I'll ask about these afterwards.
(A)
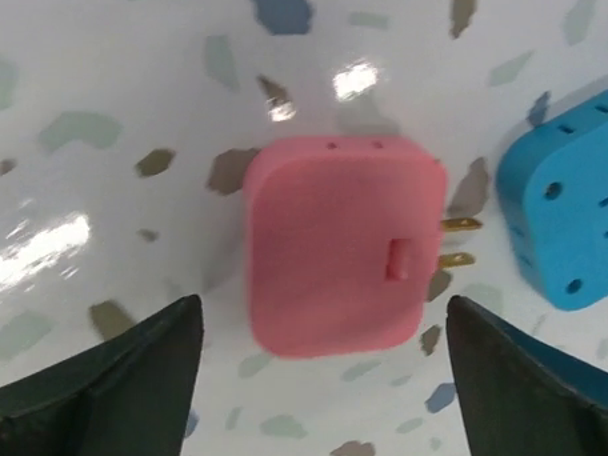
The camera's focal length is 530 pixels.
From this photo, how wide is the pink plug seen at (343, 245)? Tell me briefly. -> My estimate is 55 millimeters.
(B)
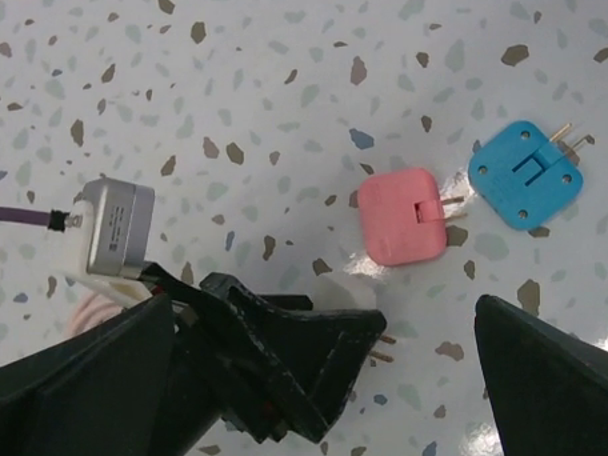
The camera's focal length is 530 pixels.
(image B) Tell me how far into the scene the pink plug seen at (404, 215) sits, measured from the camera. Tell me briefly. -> Maybe 365 millimeters.
